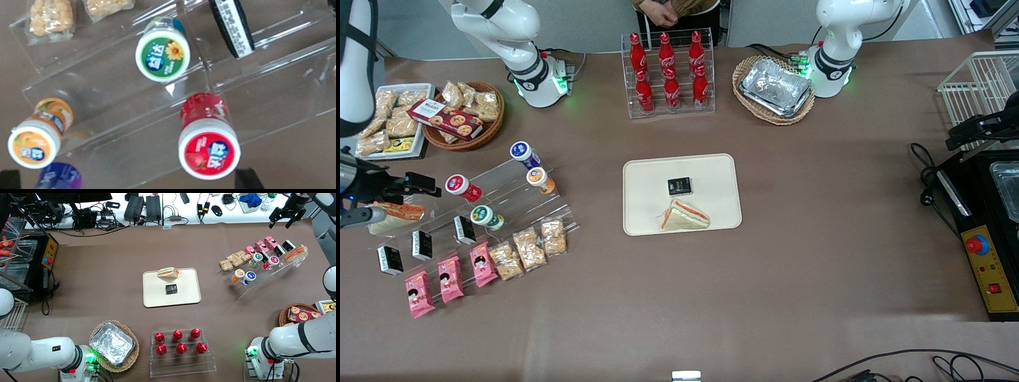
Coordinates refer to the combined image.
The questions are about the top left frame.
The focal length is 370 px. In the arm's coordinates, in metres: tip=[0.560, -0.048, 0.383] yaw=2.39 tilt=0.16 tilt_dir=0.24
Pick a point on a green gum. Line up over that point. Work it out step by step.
Green gum: pixel (163, 53)
Where the gripper would land: (164, 43)
Error right in the image: about -0.002 m
Error up in the image: about -0.011 m
Image right, in the arm's axes = (cos(yaw), sin(yaw)) = (cos(2.39), sin(2.39)) = (-0.731, 0.683)
Image up, in the arm's axes = (-sin(yaw), cos(yaw)) = (-0.683, -0.731)
Move = error right * image right + error up * image up = -0.002 * (-0.731, 0.683) + (-0.011) * (-0.683, -0.731) = (0.009, 0.007) m
Target = tip + move = (0.560, -0.048) + (0.009, 0.007) = (0.569, -0.041) m
Distance to move = sqrt(0.009^2 + 0.007^2) = 0.011 m
Lined up before the move (within 0.02 m)? 0.011 < 0.02, so yes
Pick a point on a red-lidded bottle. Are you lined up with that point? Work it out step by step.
Red-lidded bottle: pixel (208, 144)
Where the gripper would land: (164, 43)
Error right in the image: about 0.041 m
Error up in the image: about -0.078 m
Image right, in the arm's axes = (cos(yaw), sin(yaw)) = (cos(2.39), sin(2.39)) = (-0.731, 0.683)
Image up, in the arm's axes = (-sin(yaw), cos(yaw)) = (-0.683, -0.731)
Move = error right * image right + error up * image up = 0.041 * (-0.731, 0.683) + (-0.078) * (-0.683, -0.731) = (0.023, 0.085) m
Target = tip + move = (0.560, -0.048) + (0.023, 0.085) = (0.583, 0.037) m
Distance to move = sqrt(0.023^2 + 0.085^2) = 0.088 m
Lined up (within 0.02 m)? 0.088 >= 0.02, so no
